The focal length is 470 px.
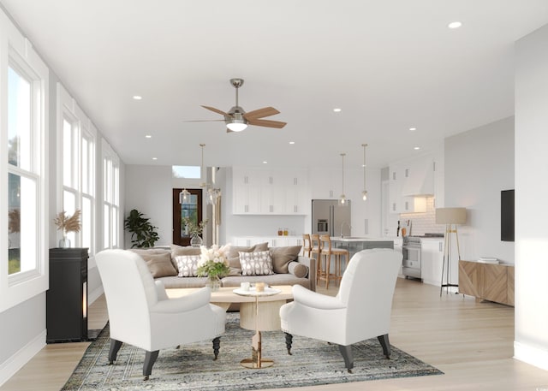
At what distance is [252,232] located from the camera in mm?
12227

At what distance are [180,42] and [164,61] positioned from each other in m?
0.51

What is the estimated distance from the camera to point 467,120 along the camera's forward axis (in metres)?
6.91

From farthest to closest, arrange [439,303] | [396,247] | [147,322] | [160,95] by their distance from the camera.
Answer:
[396,247] > [439,303] > [160,95] > [147,322]

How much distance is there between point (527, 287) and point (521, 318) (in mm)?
285

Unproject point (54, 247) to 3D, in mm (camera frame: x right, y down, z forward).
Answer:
(-2282, 543, 4891)

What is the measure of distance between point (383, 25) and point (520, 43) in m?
1.29

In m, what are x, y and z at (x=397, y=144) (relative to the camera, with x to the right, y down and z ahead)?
(2.30, -0.95, 8.74)

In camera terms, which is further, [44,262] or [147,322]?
[44,262]

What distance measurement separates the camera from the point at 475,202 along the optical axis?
746 centimetres

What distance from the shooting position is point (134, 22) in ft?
11.9

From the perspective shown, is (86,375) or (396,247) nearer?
(86,375)

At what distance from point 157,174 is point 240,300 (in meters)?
8.56

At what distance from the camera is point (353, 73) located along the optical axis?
4.79 meters

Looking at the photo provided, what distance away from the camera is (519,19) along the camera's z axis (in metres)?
3.60

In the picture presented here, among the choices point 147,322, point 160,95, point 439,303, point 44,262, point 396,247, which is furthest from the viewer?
point 396,247

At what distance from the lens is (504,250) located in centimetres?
683

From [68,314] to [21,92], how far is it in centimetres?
215

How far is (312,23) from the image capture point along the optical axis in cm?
363

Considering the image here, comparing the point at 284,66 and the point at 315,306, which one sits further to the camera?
the point at 284,66

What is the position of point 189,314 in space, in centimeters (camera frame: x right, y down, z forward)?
(-67, 94, 373)

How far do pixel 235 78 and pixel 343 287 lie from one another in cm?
250

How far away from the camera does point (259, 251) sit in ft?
22.1
